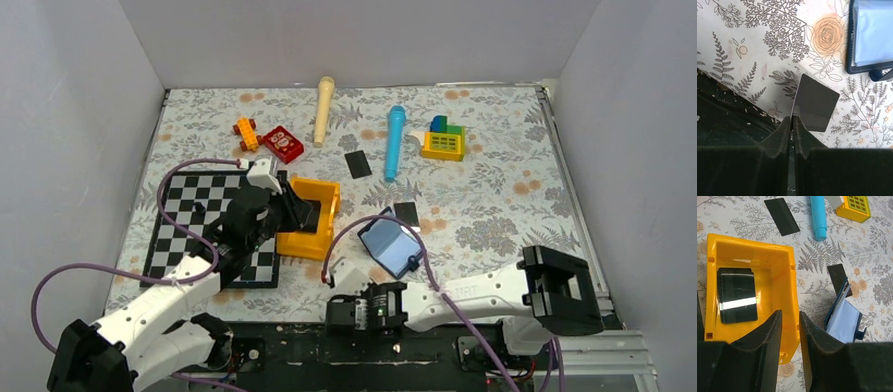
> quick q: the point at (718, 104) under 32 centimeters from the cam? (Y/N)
Y
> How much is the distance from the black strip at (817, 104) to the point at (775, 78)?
That's roughly 5.3 centimeters.
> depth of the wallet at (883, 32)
It's roughly 18.5 centimeters from the lens.
